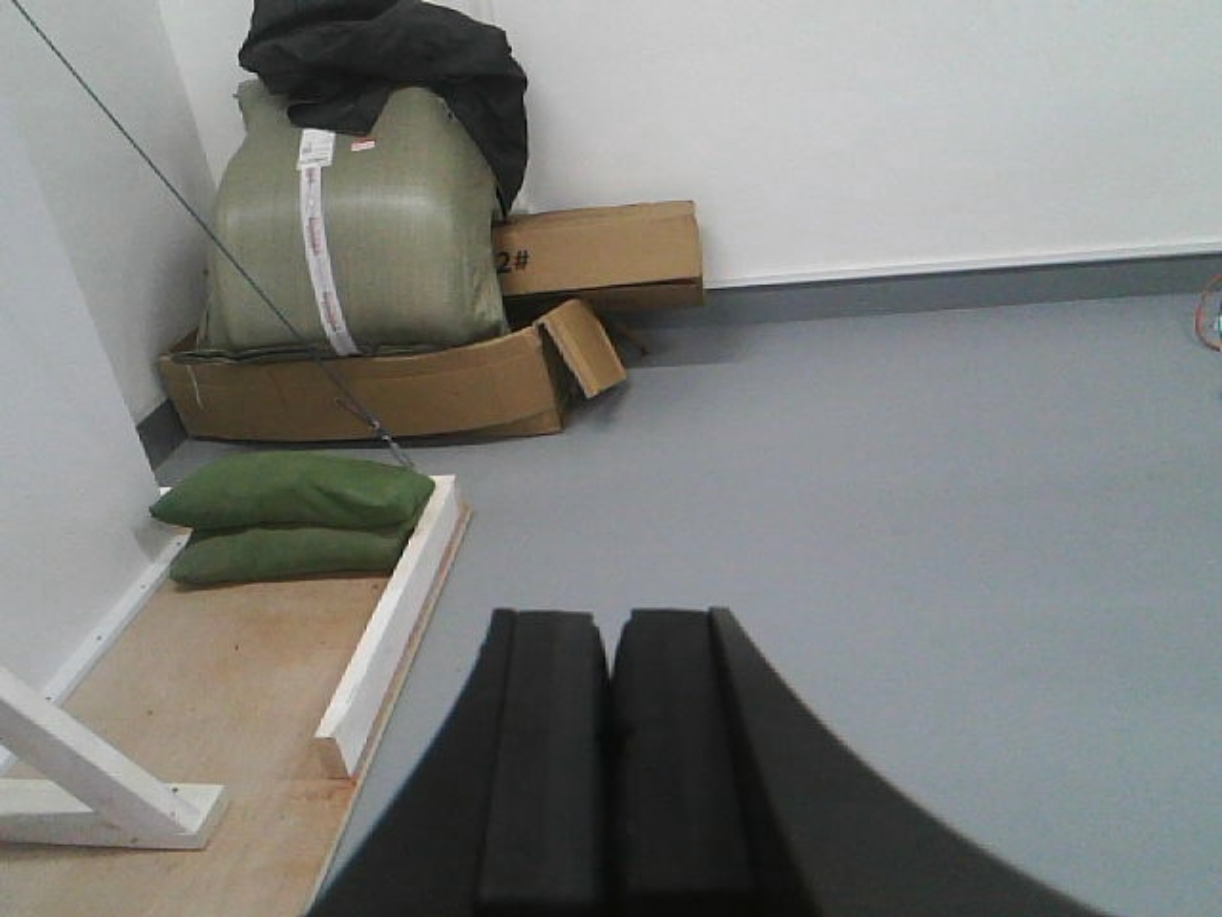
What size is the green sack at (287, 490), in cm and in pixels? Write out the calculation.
True size ≈ 44.8 cm
Endpoints: (172, 490), (432, 490)
Size in the image = 432 - 172 = 260 px
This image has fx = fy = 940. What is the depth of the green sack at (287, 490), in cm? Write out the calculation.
Distance = focal length × true size / size in the image = 940 × 44.8 / 260 = 162.0 cm
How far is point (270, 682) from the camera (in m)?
1.440
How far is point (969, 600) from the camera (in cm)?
144.1
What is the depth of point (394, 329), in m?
1.917
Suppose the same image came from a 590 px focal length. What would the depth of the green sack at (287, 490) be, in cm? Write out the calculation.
Distance = focal length × true size / size in the image = 590 × 44.8 / 260 = 101.7 cm
